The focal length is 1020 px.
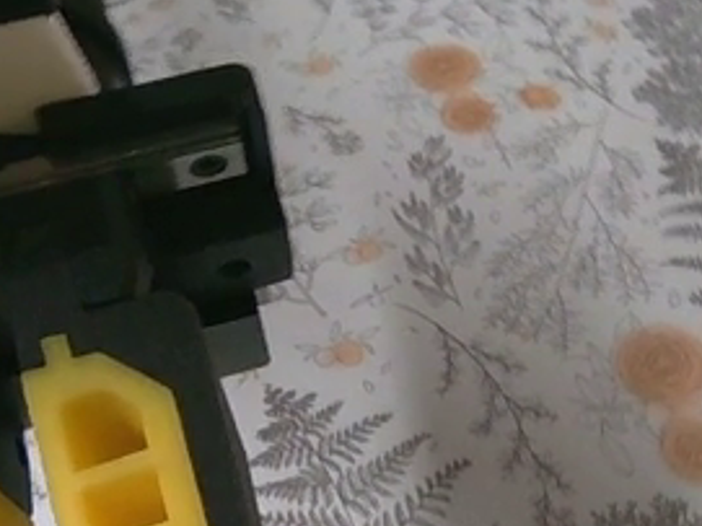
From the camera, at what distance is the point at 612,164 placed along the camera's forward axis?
490 millimetres

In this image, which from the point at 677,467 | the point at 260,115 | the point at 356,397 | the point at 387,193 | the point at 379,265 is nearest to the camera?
the point at 260,115

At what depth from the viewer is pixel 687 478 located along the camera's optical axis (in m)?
0.374

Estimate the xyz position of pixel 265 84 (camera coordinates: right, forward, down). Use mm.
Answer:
(-45, 550, -95)

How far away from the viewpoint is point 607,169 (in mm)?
487

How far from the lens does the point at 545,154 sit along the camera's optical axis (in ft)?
1.633

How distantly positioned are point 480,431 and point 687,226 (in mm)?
146

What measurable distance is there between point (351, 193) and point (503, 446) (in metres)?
0.157

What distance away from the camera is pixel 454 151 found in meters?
0.504

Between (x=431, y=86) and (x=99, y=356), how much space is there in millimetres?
418

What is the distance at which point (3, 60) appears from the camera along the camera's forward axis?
0.480 ft

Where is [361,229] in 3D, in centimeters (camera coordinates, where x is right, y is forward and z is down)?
(0.5, 47.3, -1.5)

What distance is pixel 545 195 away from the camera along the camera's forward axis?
478 millimetres

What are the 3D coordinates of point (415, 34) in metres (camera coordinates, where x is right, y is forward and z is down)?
(0.036, 0.571, -0.126)

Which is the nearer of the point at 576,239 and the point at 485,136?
the point at 576,239

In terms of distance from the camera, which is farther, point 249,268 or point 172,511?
point 249,268

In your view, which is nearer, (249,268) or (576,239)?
(249,268)

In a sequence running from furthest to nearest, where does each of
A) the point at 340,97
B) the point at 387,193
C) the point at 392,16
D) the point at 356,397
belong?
the point at 392,16
the point at 340,97
the point at 387,193
the point at 356,397

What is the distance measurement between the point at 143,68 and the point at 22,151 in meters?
0.425

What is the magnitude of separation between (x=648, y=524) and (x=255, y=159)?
259 millimetres

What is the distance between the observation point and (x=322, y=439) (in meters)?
0.398

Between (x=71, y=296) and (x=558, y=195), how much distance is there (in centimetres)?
36.4

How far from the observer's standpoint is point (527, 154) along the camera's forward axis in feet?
1.636
